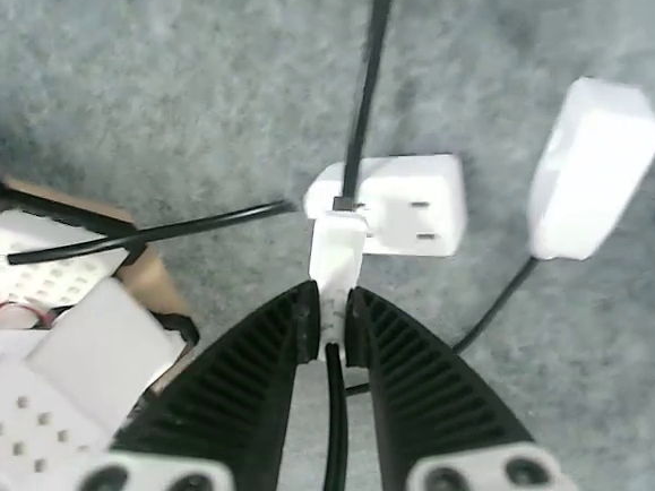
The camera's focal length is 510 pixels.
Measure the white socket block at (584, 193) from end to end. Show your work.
True size ≈ 5.4 cm
Edges: (559, 256), (628, 86)
Apparent size = √((628 − 559)² + (256 − 86)²) = 183 px
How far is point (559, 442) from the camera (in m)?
0.24
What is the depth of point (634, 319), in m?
0.20
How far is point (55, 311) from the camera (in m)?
0.23
